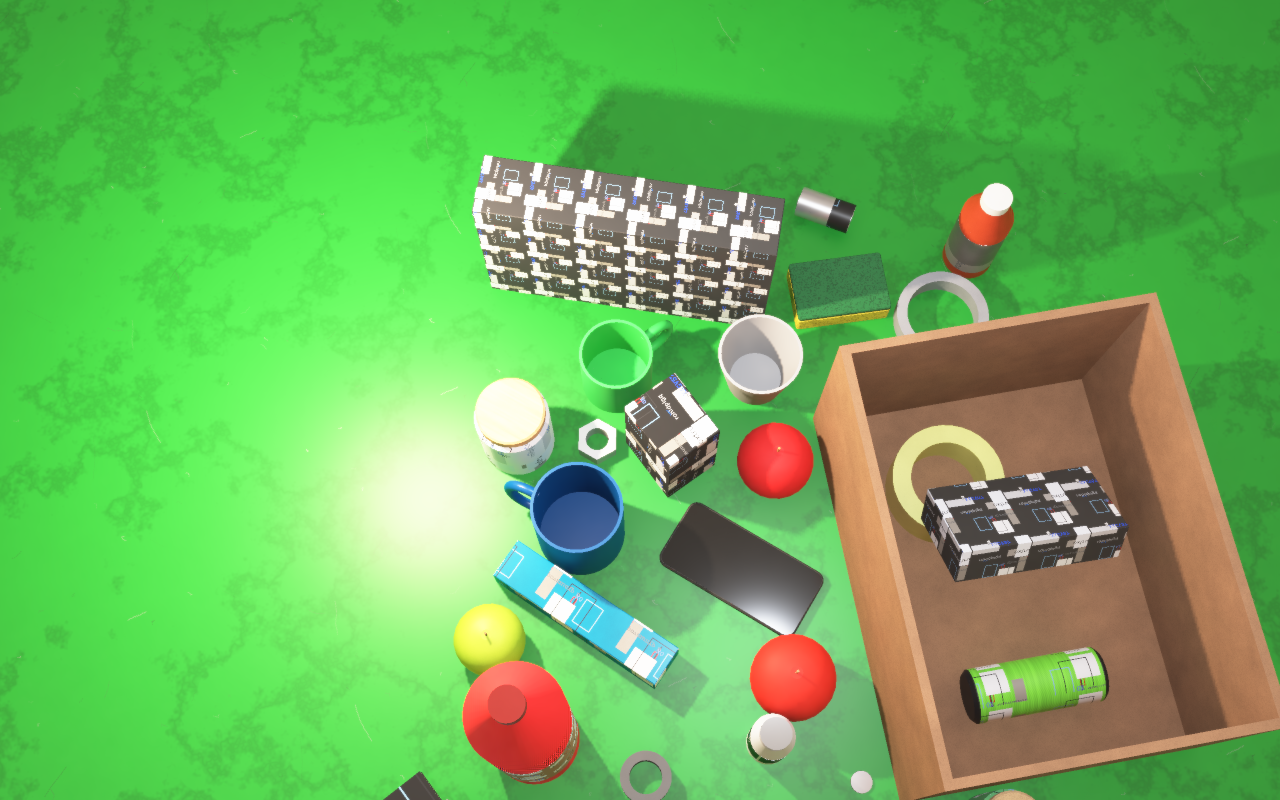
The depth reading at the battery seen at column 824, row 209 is 1.56 m.
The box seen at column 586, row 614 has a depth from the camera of 1.42 m.
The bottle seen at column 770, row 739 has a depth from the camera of 1.32 m.
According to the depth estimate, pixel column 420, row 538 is 1.48 m from the camera.
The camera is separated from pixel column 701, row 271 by 1.43 m.
